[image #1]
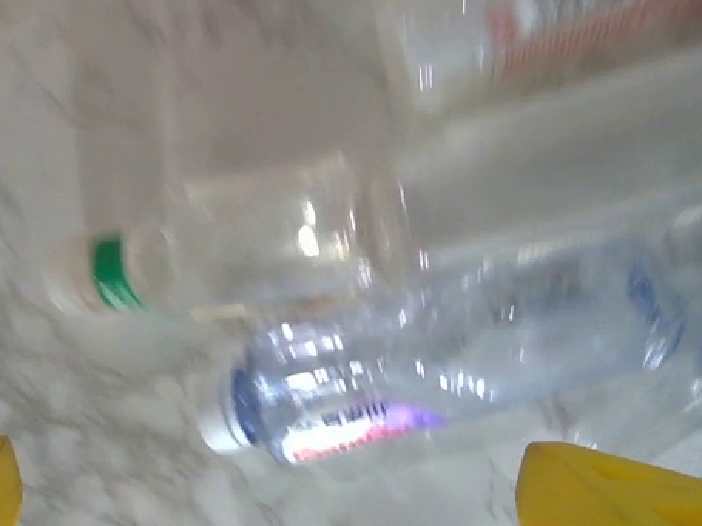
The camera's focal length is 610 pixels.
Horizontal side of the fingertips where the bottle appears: right
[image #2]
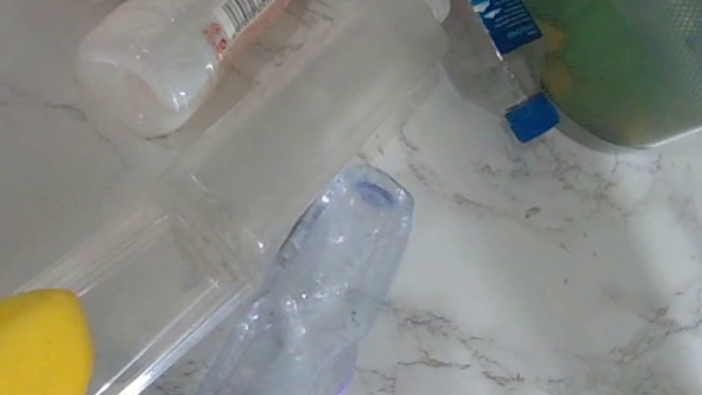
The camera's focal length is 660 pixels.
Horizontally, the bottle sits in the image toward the left.
